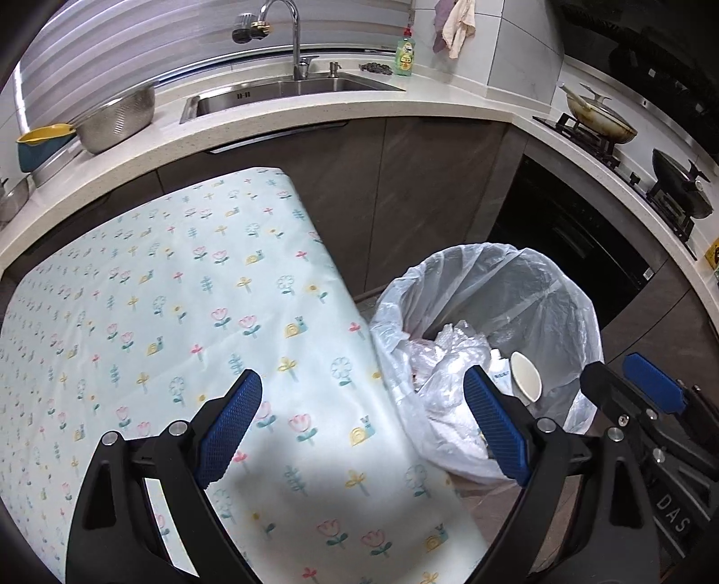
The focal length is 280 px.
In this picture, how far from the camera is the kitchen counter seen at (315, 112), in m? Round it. 0.46 m
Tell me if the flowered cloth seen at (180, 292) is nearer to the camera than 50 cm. yes
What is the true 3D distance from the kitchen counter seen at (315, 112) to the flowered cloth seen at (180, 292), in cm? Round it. 43 cm
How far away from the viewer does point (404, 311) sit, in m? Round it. 0.30 m
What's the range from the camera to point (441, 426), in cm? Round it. 23 cm
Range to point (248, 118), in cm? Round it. 40 cm
